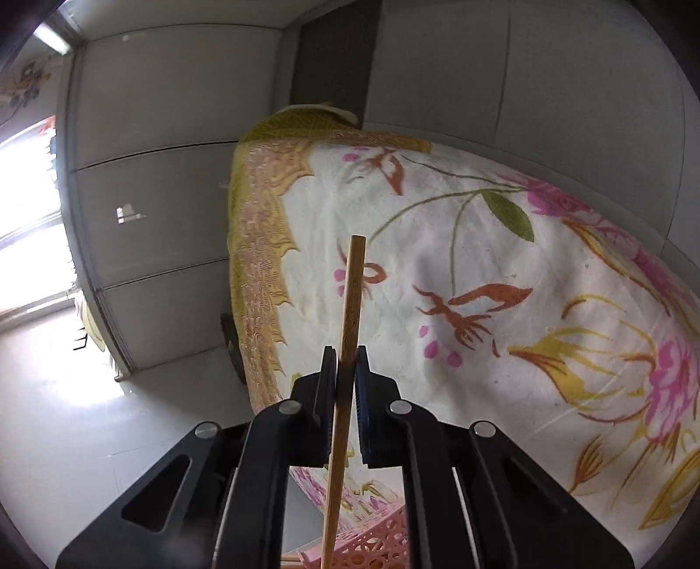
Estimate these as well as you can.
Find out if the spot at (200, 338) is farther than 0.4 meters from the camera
Yes

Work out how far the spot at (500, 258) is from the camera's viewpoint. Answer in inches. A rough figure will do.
About 3 inches

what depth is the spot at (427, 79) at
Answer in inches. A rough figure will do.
About 14 inches

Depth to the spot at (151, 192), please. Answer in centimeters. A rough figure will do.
About 60 centimeters

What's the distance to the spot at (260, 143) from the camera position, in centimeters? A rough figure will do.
About 23 centimeters

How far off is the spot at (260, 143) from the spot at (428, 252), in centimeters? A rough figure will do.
About 21 centimeters

